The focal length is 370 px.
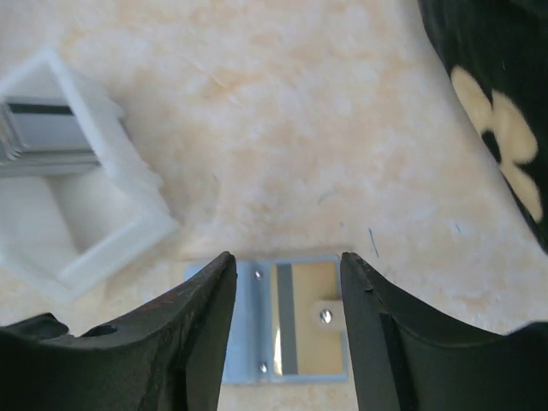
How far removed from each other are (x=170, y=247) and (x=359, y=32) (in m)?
0.261

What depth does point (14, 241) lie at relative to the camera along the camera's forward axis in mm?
304

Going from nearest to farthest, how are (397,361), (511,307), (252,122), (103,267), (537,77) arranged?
(397,361) → (537,77) → (511,307) → (103,267) → (252,122)

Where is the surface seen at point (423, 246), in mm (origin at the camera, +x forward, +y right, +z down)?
(285, 118, 32)

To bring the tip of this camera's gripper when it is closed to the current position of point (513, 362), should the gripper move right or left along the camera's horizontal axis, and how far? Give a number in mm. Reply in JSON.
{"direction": "right", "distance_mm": 19}

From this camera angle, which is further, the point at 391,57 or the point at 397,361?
the point at 391,57

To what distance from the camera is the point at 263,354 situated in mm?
300

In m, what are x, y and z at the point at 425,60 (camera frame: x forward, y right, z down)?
(0.313, 0.133, -0.127)

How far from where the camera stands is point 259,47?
359 mm

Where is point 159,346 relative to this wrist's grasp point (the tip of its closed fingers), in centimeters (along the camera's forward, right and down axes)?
(-8.3, -2.6, 0.3)

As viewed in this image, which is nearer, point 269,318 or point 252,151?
point 269,318

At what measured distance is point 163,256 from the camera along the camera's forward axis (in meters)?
0.342

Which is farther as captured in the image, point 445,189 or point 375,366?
point 445,189

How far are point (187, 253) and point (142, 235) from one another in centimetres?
4.4

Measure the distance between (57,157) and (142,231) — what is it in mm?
107

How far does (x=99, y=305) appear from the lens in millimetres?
349

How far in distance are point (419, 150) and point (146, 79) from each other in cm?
27.7

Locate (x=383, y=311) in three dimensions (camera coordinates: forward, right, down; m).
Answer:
(0.085, 0.026, 0.025)

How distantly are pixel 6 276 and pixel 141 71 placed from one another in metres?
0.245

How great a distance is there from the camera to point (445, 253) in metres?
0.279

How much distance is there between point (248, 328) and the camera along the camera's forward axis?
30.5 cm

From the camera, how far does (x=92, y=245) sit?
363 millimetres

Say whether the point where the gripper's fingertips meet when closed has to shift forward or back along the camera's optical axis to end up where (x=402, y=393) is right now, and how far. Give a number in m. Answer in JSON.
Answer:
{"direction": "back", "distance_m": 0.084}

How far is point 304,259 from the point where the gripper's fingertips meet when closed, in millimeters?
159

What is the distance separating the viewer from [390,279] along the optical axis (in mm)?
287

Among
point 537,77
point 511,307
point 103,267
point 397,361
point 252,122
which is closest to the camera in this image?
point 397,361

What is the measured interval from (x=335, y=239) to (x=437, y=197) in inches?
3.50
